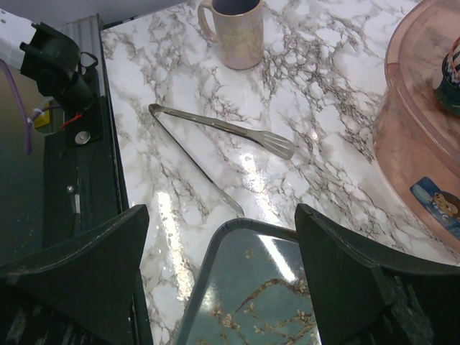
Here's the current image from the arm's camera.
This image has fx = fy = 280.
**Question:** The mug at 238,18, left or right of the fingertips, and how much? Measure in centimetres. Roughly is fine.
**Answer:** Best guess: 2 cm right.

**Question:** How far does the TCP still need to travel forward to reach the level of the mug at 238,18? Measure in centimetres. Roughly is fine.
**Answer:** 40 cm.

